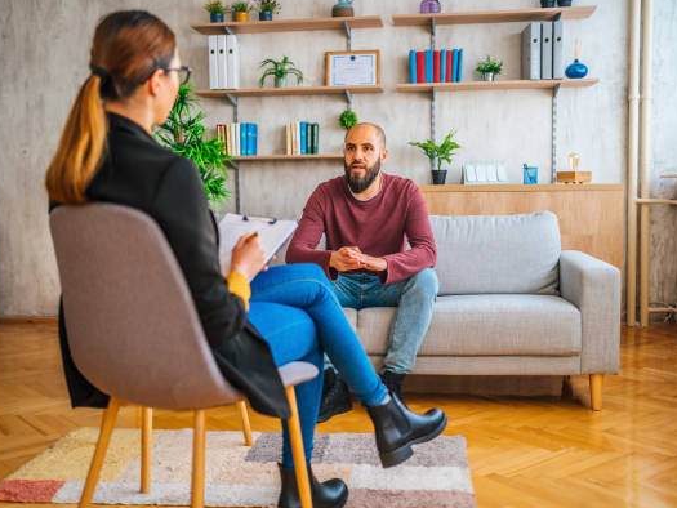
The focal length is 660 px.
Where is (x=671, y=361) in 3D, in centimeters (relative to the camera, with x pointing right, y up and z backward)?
(165, -53, -326)

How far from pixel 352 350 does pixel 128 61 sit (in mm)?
840

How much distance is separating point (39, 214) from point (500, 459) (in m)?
3.99

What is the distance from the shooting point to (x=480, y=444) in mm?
2184

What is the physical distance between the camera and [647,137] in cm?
419

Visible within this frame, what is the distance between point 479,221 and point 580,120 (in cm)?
171

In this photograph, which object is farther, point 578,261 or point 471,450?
point 578,261

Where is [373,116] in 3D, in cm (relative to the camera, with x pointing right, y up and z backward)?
(24, 94, -452)

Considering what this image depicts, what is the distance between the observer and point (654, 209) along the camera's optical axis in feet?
14.1

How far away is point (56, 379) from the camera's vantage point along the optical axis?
10.3 feet

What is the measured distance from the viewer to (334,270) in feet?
8.55

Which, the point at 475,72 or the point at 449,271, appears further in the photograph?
the point at 475,72

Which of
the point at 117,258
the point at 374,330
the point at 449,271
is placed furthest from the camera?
the point at 449,271

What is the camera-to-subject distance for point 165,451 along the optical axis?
2.15m

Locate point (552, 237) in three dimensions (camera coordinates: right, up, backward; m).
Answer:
(0.99, 0.07, -3.04)

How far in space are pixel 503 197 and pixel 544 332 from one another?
1663 millimetres

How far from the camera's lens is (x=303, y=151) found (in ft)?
14.6

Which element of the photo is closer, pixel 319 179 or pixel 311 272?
pixel 311 272

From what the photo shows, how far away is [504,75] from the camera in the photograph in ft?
14.3

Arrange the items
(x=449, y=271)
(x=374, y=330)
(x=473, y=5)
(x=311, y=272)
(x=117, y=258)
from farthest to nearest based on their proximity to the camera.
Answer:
1. (x=473, y=5)
2. (x=449, y=271)
3. (x=374, y=330)
4. (x=311, y=272)
5. (x=117, y=258)

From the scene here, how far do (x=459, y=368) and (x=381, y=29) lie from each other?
2.74 metres

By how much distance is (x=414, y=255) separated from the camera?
8.38 ft

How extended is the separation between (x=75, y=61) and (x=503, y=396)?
3.80 m
